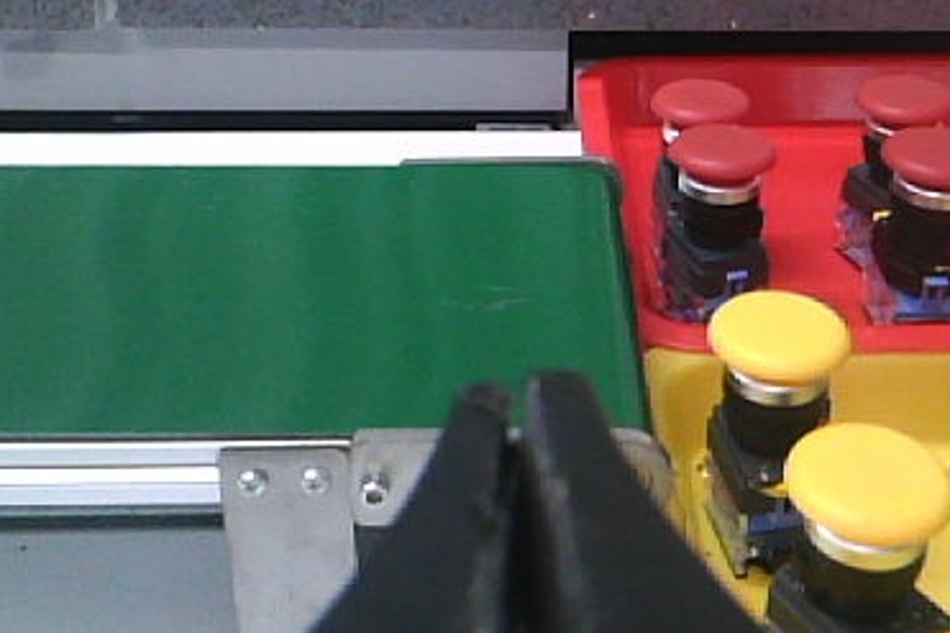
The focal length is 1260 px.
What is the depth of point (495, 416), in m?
0.102
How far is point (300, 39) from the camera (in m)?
0.625
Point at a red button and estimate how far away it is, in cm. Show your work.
Position in the image: (720, 155)
Endpoints: (669, 155), (774, 155)
Span in the image = 774 - 669 = 105 px
Physical span ≈ 3.7 cm
Depth = focal length * physical span / span in the image = 1260 * 3.7 / 105 = 44.4 cm
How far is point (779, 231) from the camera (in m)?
0.541
